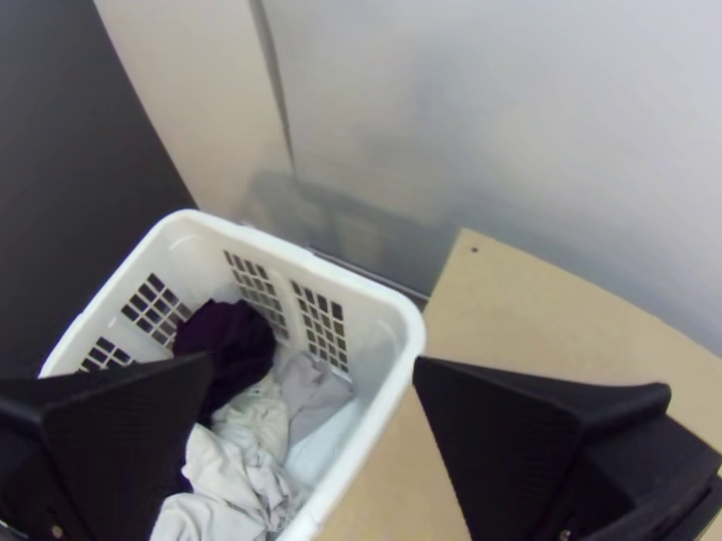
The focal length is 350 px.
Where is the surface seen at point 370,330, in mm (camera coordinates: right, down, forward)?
(11, 67, 389)

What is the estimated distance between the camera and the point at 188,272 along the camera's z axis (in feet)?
1.639

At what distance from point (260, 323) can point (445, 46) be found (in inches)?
19.59

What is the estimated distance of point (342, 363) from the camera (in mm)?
507

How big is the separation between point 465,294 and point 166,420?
33.3cm

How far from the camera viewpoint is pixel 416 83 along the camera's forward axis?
1.400 feet

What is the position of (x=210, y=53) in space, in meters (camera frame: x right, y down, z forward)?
(-0.281, -0.437, 0.541)

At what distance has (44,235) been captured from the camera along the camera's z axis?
65.0cm

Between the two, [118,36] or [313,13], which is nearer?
[313,13]

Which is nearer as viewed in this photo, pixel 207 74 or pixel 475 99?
pixel 475 99

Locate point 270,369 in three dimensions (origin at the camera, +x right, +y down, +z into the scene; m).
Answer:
(-0.152, 0.169, 0.559)

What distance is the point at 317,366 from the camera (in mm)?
551

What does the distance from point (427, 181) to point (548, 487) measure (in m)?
0.542

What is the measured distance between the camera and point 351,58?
0.440 m

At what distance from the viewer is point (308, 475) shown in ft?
1.548

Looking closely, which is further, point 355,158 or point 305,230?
point 305,230

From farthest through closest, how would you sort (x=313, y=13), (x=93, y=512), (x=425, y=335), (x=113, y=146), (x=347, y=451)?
(x=113, y=146) > (x=313, y=13) > (x=425, y=335) > (x=347, y=451) > (x=93, y=512)

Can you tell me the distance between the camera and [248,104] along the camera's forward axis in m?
0.615

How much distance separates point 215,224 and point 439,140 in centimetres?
34.6

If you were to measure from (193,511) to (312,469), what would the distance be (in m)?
0.200

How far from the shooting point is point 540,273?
371 millimetres

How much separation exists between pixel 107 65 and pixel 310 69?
2.154ft

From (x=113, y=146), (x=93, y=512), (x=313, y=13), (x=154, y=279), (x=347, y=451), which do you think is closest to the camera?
(x=93, y=512)
